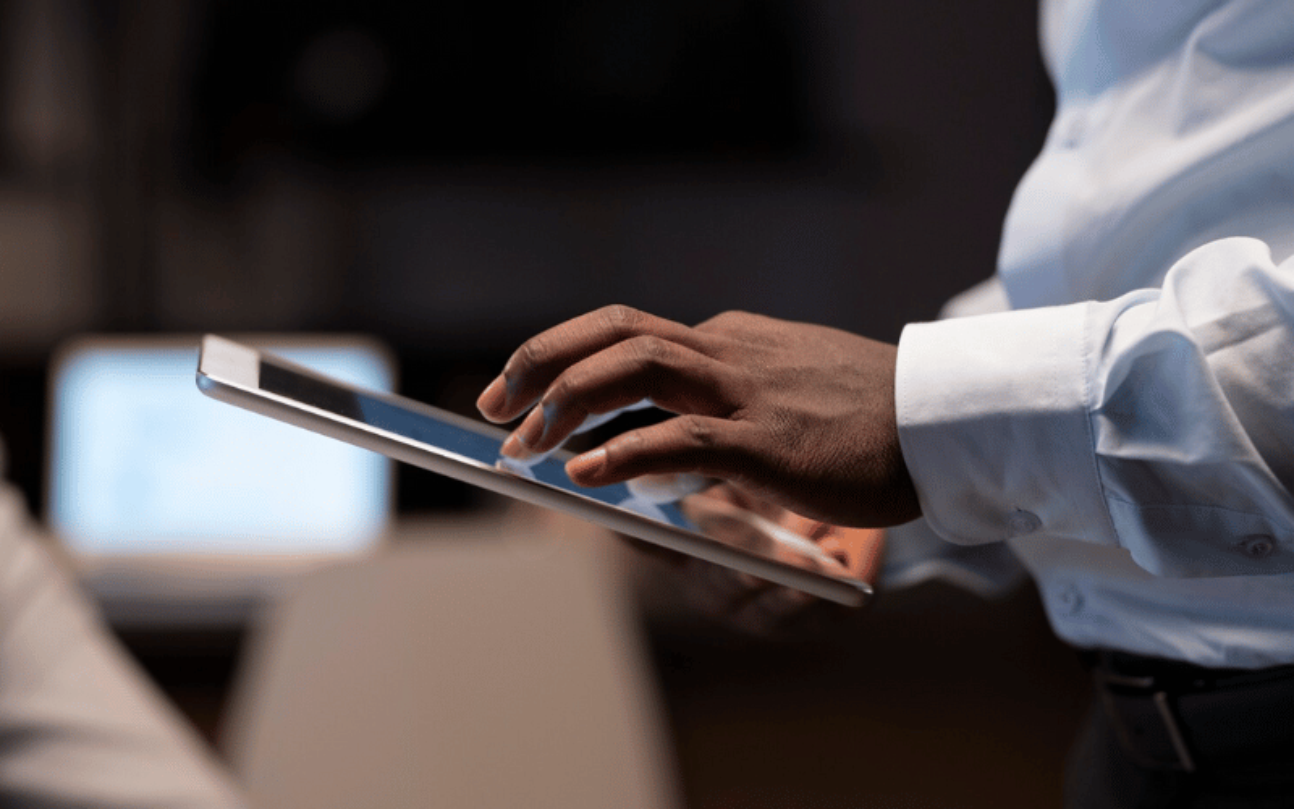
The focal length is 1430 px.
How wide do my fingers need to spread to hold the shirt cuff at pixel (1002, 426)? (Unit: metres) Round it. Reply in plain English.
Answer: The shirt cuff at pixel (1002, 426): about 0.07 m.
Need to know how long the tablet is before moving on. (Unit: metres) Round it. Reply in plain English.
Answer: My estimate is 0.24 m.
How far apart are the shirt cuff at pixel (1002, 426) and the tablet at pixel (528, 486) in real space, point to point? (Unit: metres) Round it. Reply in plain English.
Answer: I'd say 0.16 m.
